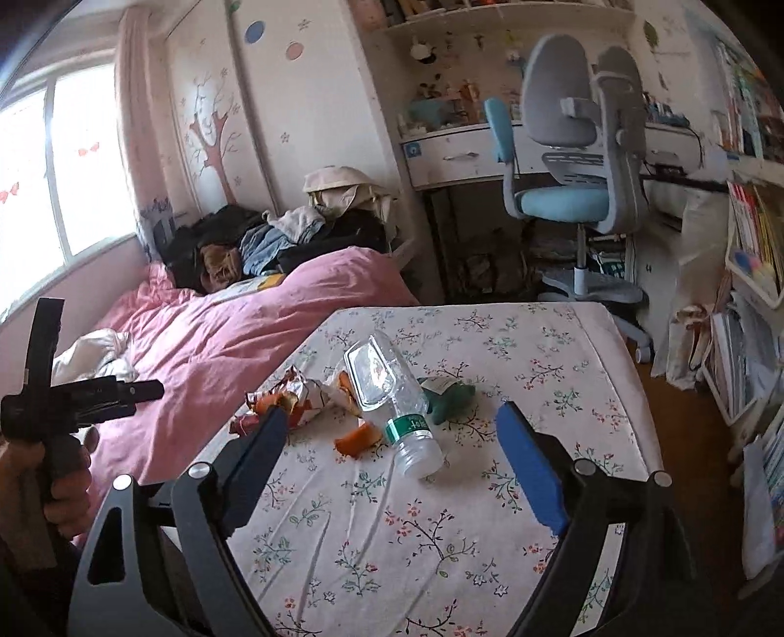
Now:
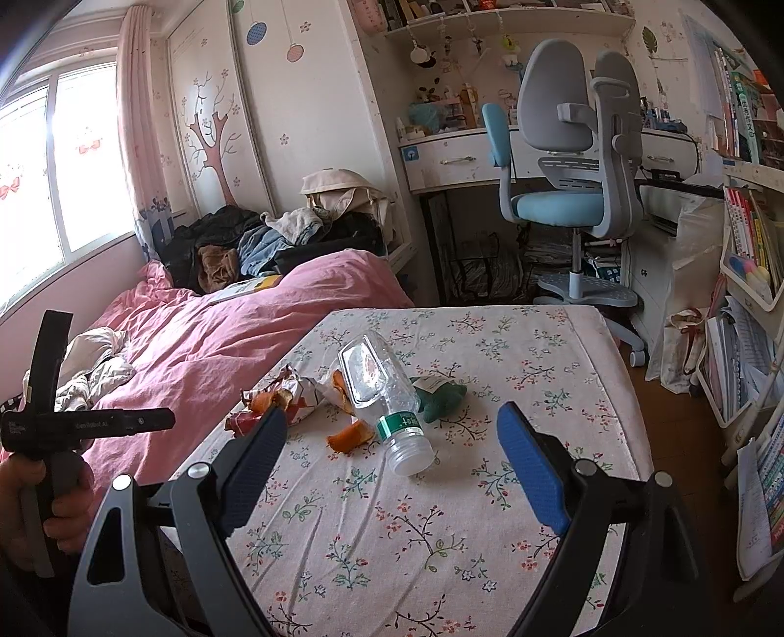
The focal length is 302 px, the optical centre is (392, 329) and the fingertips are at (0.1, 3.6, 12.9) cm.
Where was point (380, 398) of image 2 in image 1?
[388, 400]
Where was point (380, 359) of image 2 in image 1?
[387, 360]
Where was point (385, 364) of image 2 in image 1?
[392, 365]
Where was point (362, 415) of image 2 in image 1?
[370, 417]
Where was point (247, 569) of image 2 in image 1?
[254, 575]
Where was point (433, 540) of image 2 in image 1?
[444, 545]
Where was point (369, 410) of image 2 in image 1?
[377, 413]
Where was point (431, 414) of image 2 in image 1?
[439, 416]
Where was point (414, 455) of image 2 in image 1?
[423, 459]
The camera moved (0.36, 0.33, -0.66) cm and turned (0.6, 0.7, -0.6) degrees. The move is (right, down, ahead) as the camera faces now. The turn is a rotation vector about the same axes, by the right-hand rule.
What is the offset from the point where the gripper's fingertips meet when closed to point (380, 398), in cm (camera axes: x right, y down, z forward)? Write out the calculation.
In image 1: (388, 400)
Lens distortion: small
Corrected for the turn = (388, 400) rotated by (-0.6, -0.7, 0.6) degrees = (384, 403)
Parallax in y = 403 − 398 = 5 px, too small to triangulate
Depth ≈ 26.7 cm
Right of the camera = (x − centre x) × depth / focal length = (380 − 392) × 26.7 / 302 = -1.1 cm
Down from the camera = (y − centre y) × depth / focal length = (398 − 329) × 26.7 / 302 = 6.1 cm
From the fingertips = (right, down, depth) − fingertips = (-1.1, 6.1, 26.7) − (0.1, 3.6, 12.9) = (-1.2, 2.5, 13.8) cm
Between the fingers? no
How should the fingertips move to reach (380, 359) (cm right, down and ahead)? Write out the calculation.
In image 1: (387, 360)
Lens distortion: small
Corrected for the turn = (387, 360) rotated by (-0.6, -0.7, 0.6) degrees = (383, 363)
Parallax in y = 363 − 359 = 4 px, too small to triangulate
Depth ≈ 29.7 cm
Right of the camera = (x − centre x) × depth / focal length = (380 − 392) × 29.7 / 302 = -1.2 cm
Down from the camera = (y − centre y) × depth / focal length = (359 − 329) × 29.7 / 302 = 3.0 cm
From the fingertips = (right, down, depth) − fingertips = (-1.2, 3.0, 29.7) − (0.1, 3.6, 12.9) = (-1.3, -0.6, 16.8) cm
Between the fingers? no
